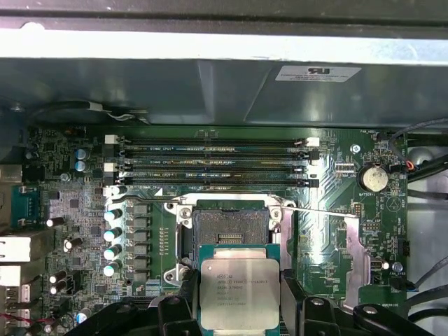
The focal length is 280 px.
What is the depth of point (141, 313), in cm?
10.4
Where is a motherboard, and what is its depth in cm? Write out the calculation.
Pixel: (134, 201)
Opposite edges: (15, 232), (406, 220)
Span in pixels = √((406 − 15)² + (232 − 220)²) = 391 px
True span ≈ 29.9 cm
Depth = focal length × true span ÷ span in pixels = 280 × 29.9 ÷ 391 = 21.4 cm
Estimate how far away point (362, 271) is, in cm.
16.1
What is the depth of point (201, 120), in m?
0.206
